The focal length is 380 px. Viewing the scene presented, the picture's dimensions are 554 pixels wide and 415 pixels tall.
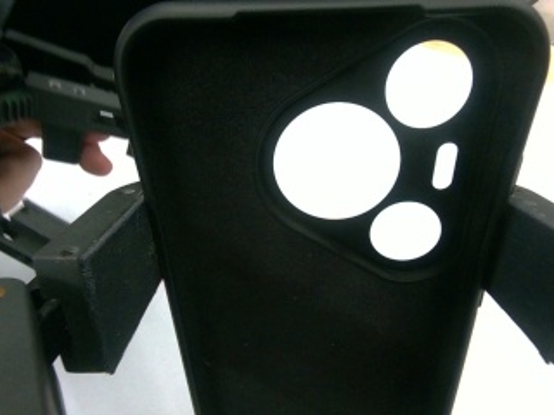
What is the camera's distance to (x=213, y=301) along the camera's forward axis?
0.316ft

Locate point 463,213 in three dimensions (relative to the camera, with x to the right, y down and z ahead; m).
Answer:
(0.043, 0.001, 0.085)

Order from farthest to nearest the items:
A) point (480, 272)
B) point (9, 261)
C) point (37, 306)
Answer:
point (9, 261) → point (480, 272) → point (37, 306)

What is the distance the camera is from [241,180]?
0.277 feet

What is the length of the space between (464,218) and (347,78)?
0.137 feet

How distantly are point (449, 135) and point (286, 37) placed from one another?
0.131 feet

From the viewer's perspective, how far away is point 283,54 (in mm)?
74

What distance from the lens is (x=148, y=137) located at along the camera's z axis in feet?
0.265

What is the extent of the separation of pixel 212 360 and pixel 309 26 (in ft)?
0.284

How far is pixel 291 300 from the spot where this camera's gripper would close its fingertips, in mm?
26

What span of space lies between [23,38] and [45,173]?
0.251m

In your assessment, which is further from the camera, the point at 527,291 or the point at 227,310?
the point at 227,310

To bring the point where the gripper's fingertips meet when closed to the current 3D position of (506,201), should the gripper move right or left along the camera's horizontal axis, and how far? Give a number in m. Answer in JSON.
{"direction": "right", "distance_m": 0.038}

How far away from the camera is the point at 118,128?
0.191 meters

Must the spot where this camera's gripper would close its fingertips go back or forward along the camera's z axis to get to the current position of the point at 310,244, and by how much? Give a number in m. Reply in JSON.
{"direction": "back", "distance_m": 0.023}

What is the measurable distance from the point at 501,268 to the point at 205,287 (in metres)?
0.070

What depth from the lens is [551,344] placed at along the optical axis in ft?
0.231

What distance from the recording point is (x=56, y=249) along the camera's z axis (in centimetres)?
6.7

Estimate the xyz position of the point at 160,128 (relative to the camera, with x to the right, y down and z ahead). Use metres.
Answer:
(-0.025, -0.017, 0.081)

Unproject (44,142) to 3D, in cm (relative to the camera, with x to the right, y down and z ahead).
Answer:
(-11.8, -3.3, 19.3)

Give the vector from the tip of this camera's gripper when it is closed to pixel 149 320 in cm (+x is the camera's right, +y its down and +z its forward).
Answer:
(-9.7, 6.9, 14.0)

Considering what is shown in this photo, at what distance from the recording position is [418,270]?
0.090 metres

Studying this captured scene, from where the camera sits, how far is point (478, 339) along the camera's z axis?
20.1cm

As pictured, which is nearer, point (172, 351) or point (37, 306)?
point (37, 306)

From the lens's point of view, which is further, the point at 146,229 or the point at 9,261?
the point at 9,261

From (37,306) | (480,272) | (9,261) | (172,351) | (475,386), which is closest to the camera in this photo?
(37,306)

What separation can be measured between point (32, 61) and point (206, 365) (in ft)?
0.534
